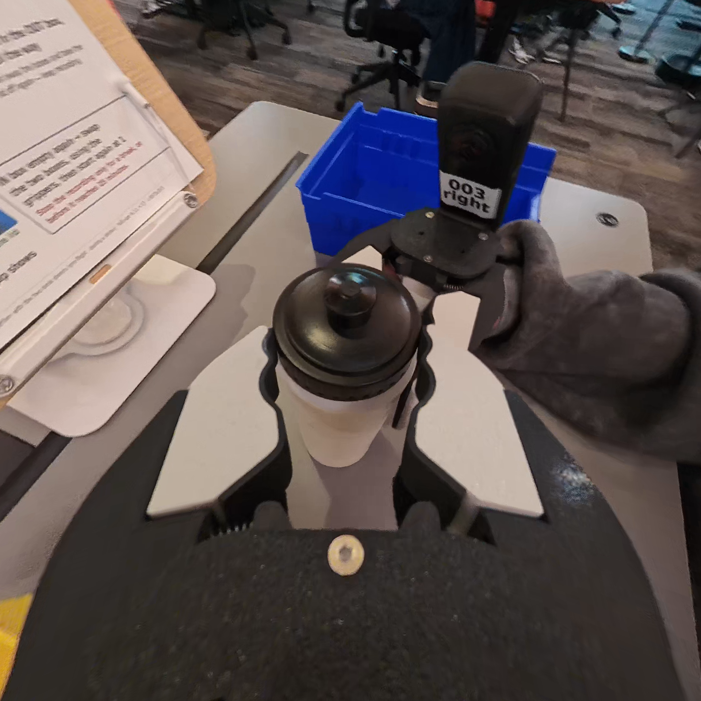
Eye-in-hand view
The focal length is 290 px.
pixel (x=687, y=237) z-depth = 150.8 cm
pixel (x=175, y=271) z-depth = 38.6 cm
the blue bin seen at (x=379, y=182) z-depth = 49.3 cm
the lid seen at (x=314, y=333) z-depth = 11.8 cm
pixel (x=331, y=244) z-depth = 39.3 cm
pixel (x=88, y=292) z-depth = 20.6 cm
